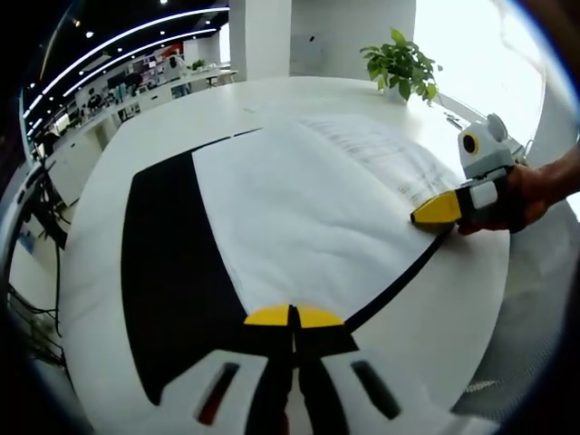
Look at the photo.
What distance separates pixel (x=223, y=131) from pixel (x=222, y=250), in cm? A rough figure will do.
Around 26 cm.

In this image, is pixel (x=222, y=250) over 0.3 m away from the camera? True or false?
False

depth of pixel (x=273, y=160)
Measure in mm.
Depth: 235 mm.

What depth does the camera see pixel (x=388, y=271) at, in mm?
Roughly 137 mm.

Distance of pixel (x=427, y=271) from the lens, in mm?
Maybe 139 mm.

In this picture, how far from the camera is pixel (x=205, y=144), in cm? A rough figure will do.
About 28 cm.

